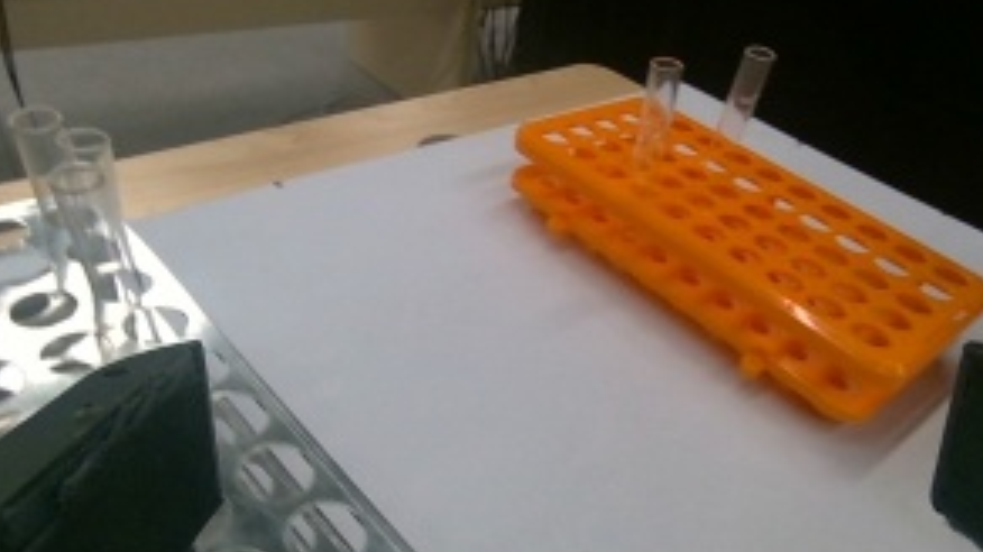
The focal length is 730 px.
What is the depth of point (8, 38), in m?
1.274
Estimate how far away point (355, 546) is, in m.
0.176
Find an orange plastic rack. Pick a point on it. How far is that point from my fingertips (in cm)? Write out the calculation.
Where the fingertips would meet: pixel (563, 366), depth ≈ 11.2 cm
Orange plastic rack: pixel (836, 304), depth ≈ 33.2 cm
Forward = object depth - fingertip depth = 33.2 - 11.2 = 22.0 cm
Right of the fingertips ≈ 14.4 cm
Down from the fingertips ≈ -2.4 cm
Distance = √(forward² + right² + down²) = √(22.0² + 14.4² + (-2.4)²) = 26.4 cm
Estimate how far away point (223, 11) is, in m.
1.494
